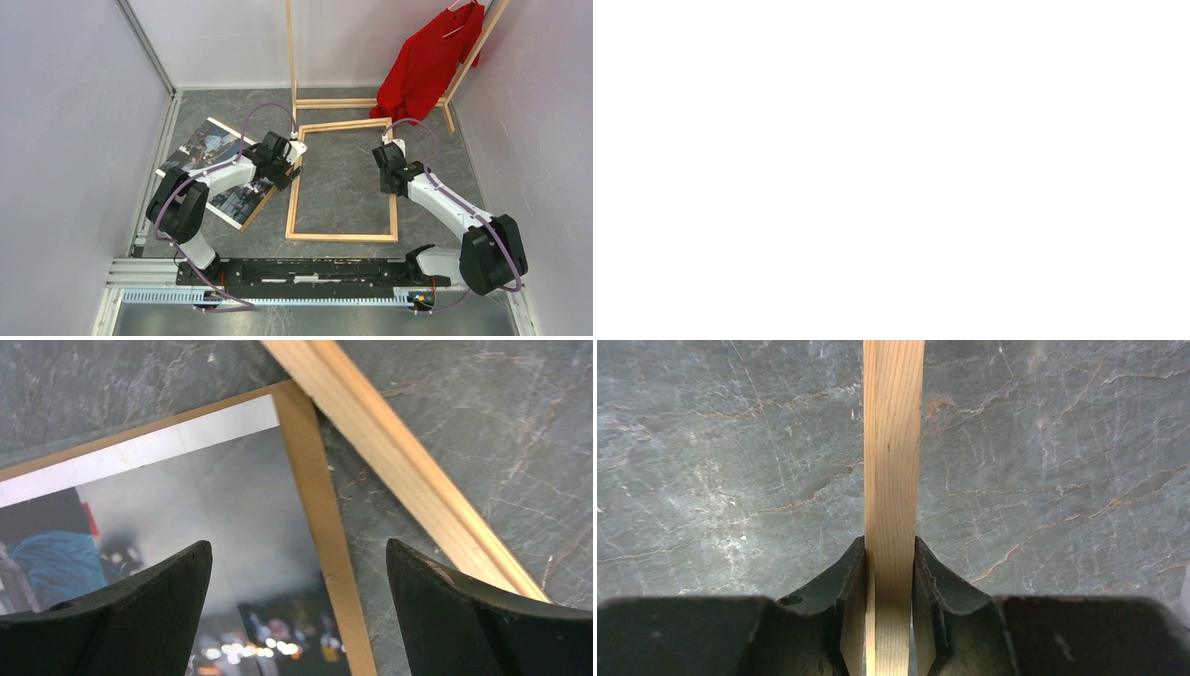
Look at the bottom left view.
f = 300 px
Input: Tell me the along-axis distance from the gripper's tips to the brown backing board @ <307, 459>.
Output: 44 millimetres
Input: How far should the hand move laterally to line up with the brown backing board @ <307, 459>?
Output: Right: 6 millimetres
